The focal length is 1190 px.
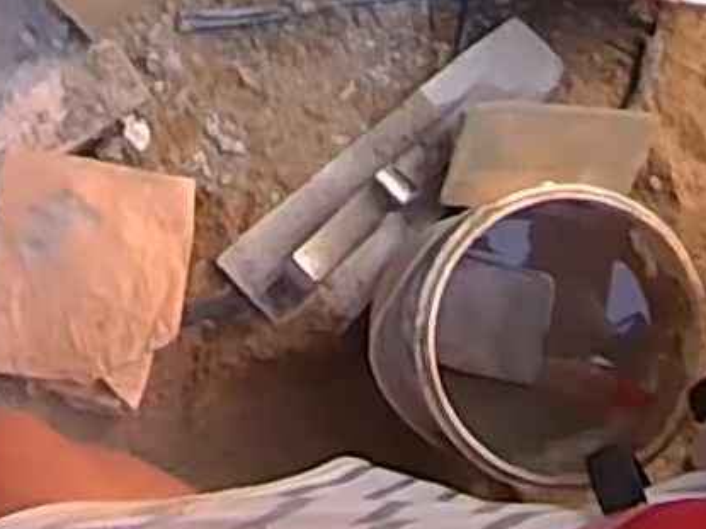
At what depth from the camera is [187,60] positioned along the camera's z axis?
879mm

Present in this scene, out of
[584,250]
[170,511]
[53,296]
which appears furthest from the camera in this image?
[584,250]

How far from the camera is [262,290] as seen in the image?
87.3 cm

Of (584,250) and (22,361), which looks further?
(584,250)

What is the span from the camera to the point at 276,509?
0.658 meters

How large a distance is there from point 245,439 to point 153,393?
75mm

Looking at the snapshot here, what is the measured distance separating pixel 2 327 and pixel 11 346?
0.015 m

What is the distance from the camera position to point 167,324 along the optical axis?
2.807 feet

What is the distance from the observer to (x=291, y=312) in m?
0.871

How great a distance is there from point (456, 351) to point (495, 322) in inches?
1.22

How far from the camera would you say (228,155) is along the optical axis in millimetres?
882

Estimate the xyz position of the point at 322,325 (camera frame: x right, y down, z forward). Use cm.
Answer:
(-2.2, 4.4, 86.7)

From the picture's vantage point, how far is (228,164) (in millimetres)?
881

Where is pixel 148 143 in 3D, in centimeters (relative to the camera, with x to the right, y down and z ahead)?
(-14.9, -8.8, 86.8)

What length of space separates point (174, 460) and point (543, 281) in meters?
0.314

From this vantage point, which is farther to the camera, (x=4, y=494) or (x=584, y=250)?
(x=584, y=250)

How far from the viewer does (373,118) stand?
88.5 cm

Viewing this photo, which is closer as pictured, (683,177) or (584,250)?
(683,177)

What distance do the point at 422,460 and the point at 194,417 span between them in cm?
16.9

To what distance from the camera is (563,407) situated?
2.485 ft

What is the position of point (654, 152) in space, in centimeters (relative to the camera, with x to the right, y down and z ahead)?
(22.7, -8.5, 89.0)

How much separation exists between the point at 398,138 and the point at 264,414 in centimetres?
22.3

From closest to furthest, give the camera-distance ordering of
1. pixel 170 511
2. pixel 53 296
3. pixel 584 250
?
pixel 170 511
pixel 53 296
pixel 584 250
